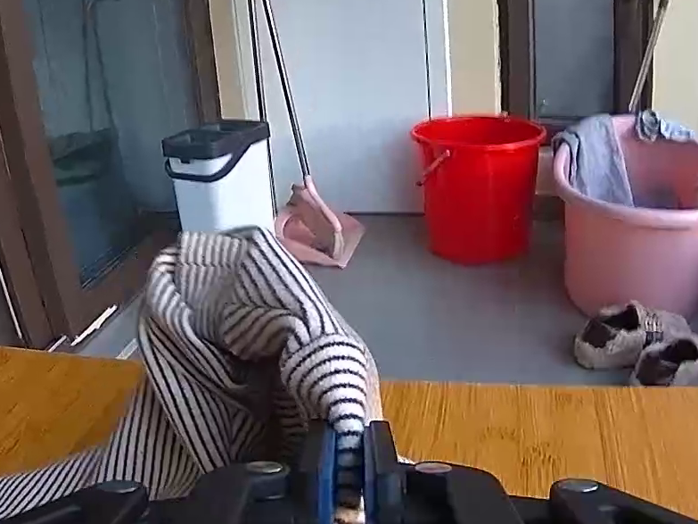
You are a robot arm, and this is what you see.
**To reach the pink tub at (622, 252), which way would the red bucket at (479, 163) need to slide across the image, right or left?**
right

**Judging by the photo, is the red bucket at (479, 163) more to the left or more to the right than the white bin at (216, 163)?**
right

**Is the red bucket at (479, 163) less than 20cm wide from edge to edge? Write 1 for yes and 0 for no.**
0

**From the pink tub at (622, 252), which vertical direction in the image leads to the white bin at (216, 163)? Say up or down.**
up

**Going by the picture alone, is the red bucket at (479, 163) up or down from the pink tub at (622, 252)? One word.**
up

